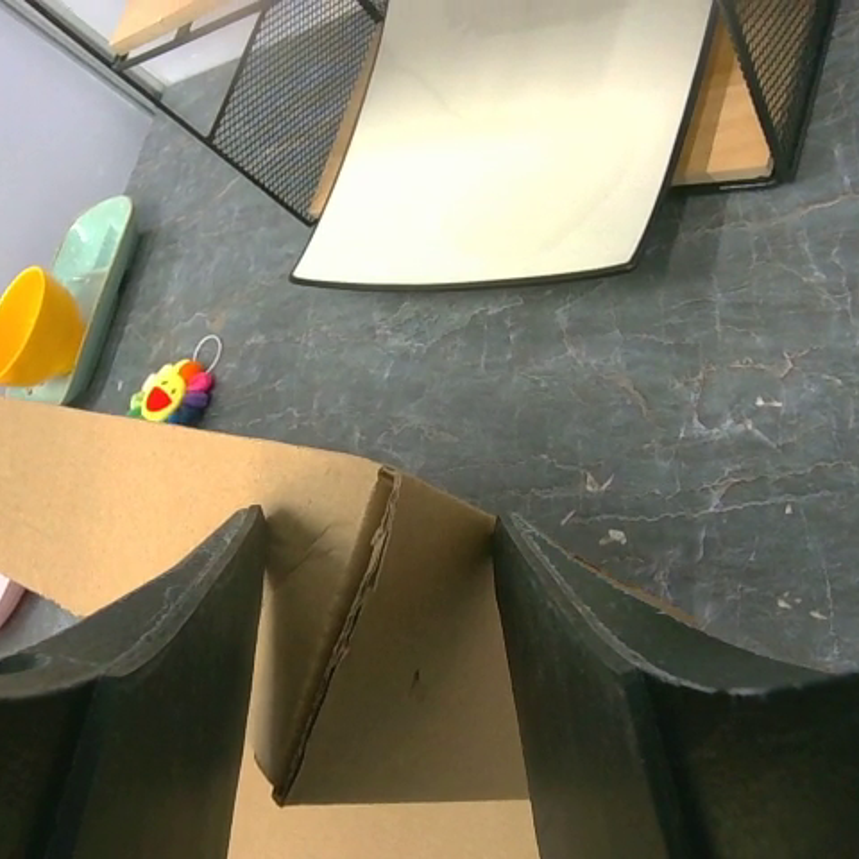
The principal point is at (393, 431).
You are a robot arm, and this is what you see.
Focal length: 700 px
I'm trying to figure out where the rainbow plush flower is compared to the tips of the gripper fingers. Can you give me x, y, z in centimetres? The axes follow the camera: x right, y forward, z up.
(-15.2, 34.6, 4.8)

